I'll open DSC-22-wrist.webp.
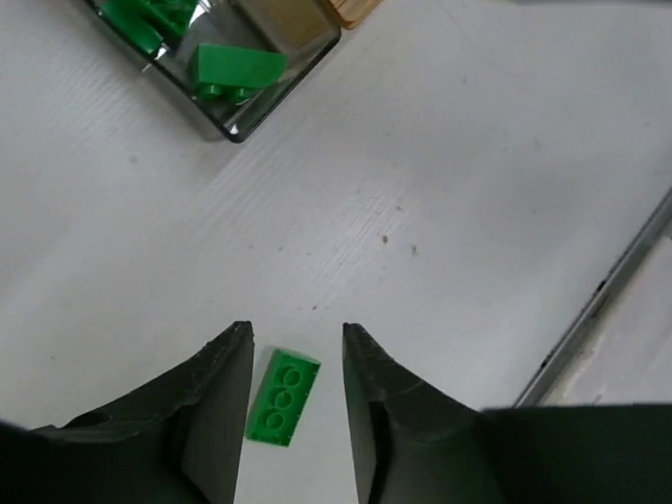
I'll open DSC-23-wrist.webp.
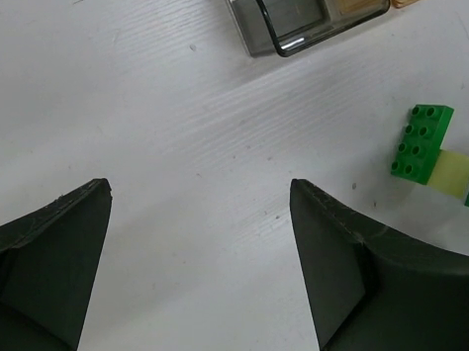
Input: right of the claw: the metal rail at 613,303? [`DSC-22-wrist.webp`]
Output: yes
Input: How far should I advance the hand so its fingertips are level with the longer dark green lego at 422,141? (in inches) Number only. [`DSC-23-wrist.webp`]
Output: 4.4
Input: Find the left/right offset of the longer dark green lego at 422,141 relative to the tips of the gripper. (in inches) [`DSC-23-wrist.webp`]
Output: 6.8 right
